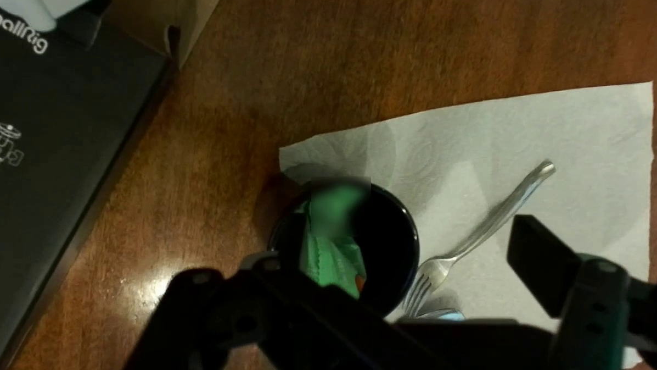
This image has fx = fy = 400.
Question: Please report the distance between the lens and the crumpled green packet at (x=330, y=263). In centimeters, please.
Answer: 20.7 centimeters

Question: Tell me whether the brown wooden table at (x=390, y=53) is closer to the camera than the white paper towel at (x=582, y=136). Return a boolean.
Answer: true

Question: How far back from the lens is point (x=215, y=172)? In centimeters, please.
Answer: 27.6 centimeters

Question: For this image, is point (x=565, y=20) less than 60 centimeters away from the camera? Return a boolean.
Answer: true

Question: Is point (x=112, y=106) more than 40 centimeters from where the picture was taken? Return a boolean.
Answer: false

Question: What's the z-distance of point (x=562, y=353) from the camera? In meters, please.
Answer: 0.075 meters

